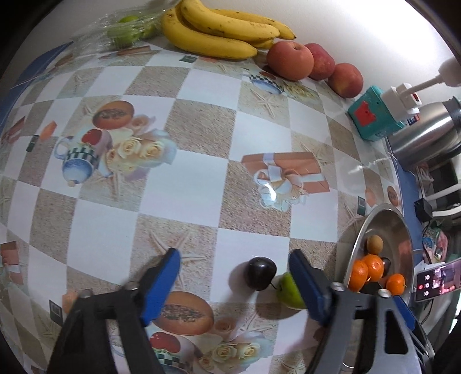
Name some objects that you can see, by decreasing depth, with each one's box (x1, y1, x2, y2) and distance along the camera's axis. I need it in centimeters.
1. red apple: [327, 63, 363, 98]; 22.4 cm
2. red apple: [267, 41, 314, 81]; 18.0 cm
3. brown round fruit: [366, 235, 383, 255]; 16.7 cm
4. brown round fruit: [362, 254, 384, 282]; 14.5 cm
5. brown round fruit: [92, 101, 134, 130]; 13.8 cm
6. brown round fruit: [348, 260, 368, 292]; 13.2 cm
7. brown round fruit: [153, 291, 214, 335]; 11.7 cm
8. green apple: [276, 272, 307, 310]; 11.6 cm

